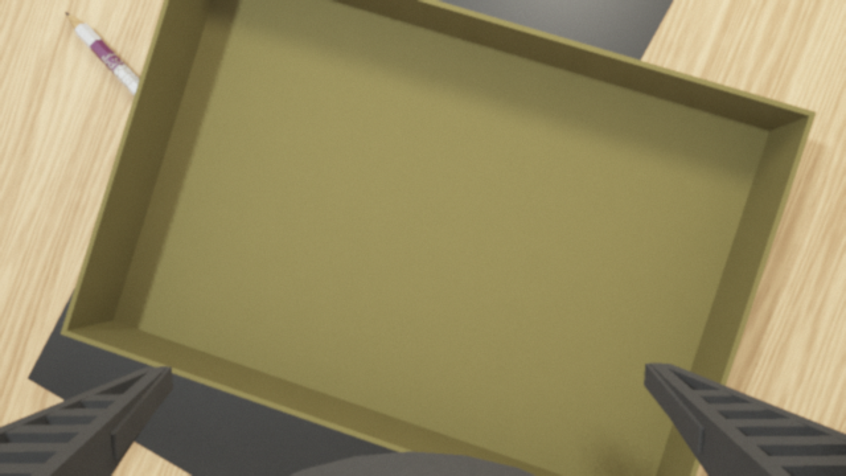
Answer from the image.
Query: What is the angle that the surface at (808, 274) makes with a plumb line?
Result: About 90°
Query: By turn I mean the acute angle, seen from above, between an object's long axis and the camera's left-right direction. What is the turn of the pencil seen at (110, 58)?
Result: About 46°
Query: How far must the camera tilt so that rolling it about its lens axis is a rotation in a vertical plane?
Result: About 85°
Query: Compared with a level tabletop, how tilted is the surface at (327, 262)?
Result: About 0°
